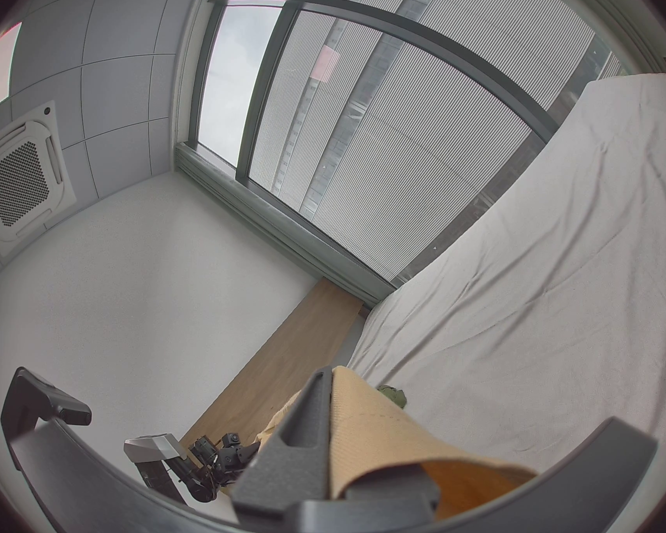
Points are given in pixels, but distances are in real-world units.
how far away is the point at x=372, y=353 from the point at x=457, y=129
Around 124.4 cm.
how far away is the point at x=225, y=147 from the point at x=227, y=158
Around 10.7 cm.
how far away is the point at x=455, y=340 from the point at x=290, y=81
Around 166.7 cm.
